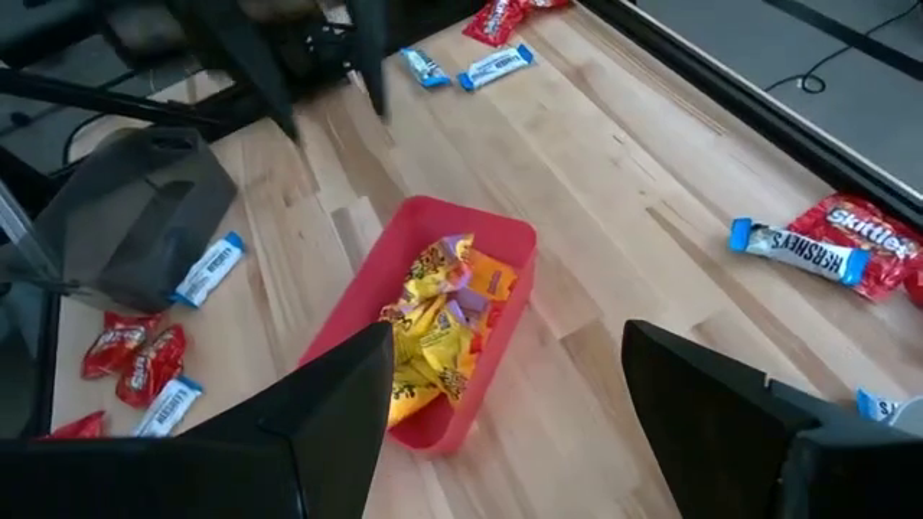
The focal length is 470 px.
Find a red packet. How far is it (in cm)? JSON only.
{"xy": [155, 368], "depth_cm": 42.1}
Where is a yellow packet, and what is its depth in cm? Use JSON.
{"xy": [440, 271], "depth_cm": 38.0}
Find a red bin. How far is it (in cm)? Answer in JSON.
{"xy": [430, 218], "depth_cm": 41.4}
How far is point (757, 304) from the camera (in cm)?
36.2
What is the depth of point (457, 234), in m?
0.414
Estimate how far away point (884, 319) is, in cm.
33.7
